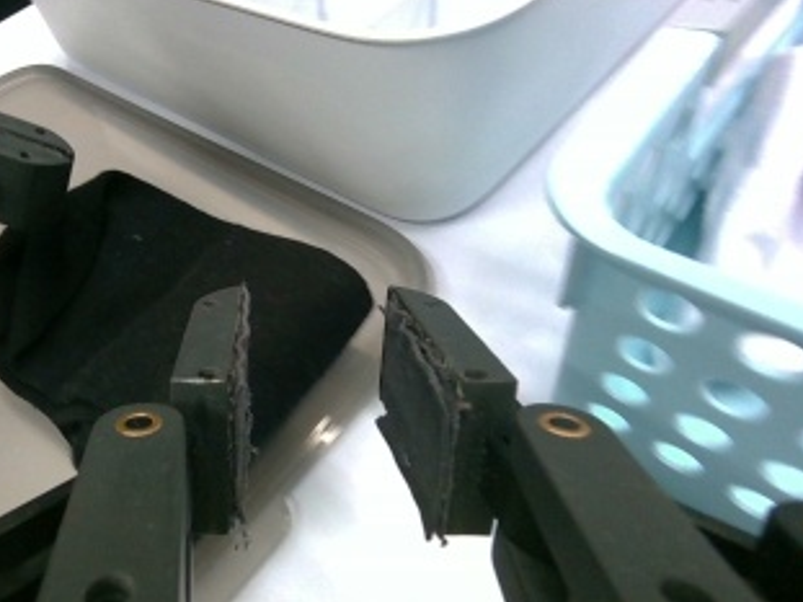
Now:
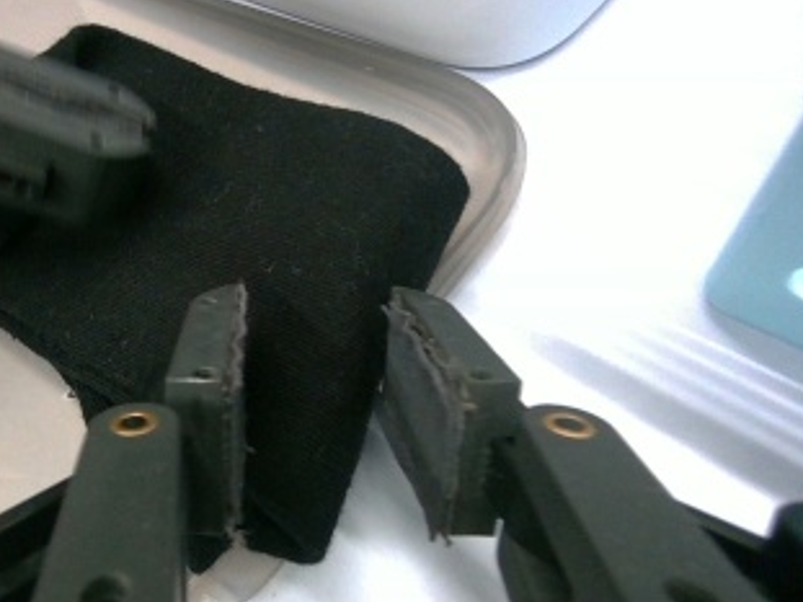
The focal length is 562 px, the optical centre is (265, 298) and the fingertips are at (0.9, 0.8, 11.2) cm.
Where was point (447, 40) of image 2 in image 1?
[381, 197]
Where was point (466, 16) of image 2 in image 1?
[389, 184]
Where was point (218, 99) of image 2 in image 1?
[200, 225]
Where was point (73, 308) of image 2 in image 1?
[81, 373]
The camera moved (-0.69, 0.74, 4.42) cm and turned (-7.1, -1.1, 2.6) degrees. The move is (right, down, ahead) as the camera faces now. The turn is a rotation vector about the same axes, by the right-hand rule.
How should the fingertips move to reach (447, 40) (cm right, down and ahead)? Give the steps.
Same point in image 1: (381, 197)
Lens distortion: small
Corrected for the turn = (381, 197) rotated by (7.1, 1.1, -2.6) degrees = (390, 117)
Parallax in y = 117 - 40 = 77 px
Pixels from centre = 117 - 298 = -181 px
Depth = (focal length * move down - pixels from centre * move ahead) / parallax = (562 * 0.74 - (-181) * 4.42) / 77 = (415.88 - (-800.02)) / 77 = 1215.9 / 77 = 15.8 cm
Right of the camera = (x - centre x) * depth / focal length = (447 - 265) * 15.8 / 562 = 5.1 cm
Down from the camera = (y - centre y) * depth / focal length = (40 - 298) * 15.8 / 562 = -7.3 cm
From the fingertips = (right, down, depth) - fingertips = (5.1, -7.3, 15.8) - (0.9, 0.8, 11.2) = (4.2, -8.1, 4.6) cm
Between the fingers? no
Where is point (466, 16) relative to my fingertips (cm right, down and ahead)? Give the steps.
Same point in image 1: (389, 184)
Lens distortion: small
Corrected for the turn = (389, 184) rotated by (7.1, 1.1, -2.6) degrees = (398, 102)
Parallax in y = 102 - 16 = 86 px
Pixels from centre = 102 - 298 = -196 px
Depth = (focal length * move down - pixels from centre * move ahead) / parallax = (562 * 0.74 - (-196) * 4.42) / 86 = (415.88 - (-866.32)) / 86 = 1282.2 / 86 = 14.9 cm
Right of the camera = (x - centre x) * depth / focal length = (466 - 265) * 14.9 / 562 = 5.3 cm
Down from the camera = (y - centre y) * depth / focal length = (16 - 298) * 14.9 / 562 = -7.5 cm
From the fingertips = (right, down, depth) - fingertips = (5.3, -7.5, 14.9) - (0.9, 0.8, 11.2) = (4.4, -8.3, 3.7) cm
Between the fingers? no
